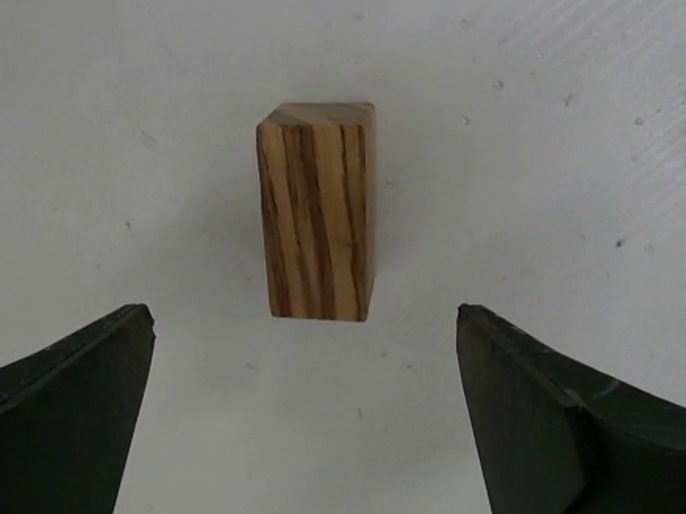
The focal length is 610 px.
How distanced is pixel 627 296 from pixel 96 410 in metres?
0.16

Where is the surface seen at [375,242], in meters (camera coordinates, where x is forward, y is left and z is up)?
(0.199, -0.010, 0.005)

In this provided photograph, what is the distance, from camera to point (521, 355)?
0.11 metres

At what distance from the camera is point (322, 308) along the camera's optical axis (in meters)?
0.18

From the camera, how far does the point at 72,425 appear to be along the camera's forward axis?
0.342ft

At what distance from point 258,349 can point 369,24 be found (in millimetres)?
120

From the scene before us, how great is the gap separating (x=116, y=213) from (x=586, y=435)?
17.6cm

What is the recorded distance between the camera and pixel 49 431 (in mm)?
96

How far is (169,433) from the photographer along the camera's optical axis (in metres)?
0.25

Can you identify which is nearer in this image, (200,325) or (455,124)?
(455,124)

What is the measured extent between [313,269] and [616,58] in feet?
0.33

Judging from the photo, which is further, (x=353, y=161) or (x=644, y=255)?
(x=644, y=255)

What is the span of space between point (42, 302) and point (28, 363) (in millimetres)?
143

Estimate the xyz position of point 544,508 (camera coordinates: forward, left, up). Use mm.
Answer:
(92, -30, -37)

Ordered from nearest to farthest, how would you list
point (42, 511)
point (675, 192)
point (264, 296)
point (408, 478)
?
point (42, 511), point (675, 192), point (264, 296), point (408, 478)

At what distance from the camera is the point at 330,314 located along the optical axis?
0.18m

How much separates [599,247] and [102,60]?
16.5 centimetres

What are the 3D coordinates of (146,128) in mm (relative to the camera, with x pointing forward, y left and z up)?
(195, 64, 41)

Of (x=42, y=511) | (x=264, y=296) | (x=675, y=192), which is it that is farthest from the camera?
(x=264, y=296)

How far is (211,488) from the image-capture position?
0.862ft

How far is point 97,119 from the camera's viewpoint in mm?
196

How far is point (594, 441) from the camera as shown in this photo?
0.07m

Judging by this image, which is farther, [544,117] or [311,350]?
[311,350]
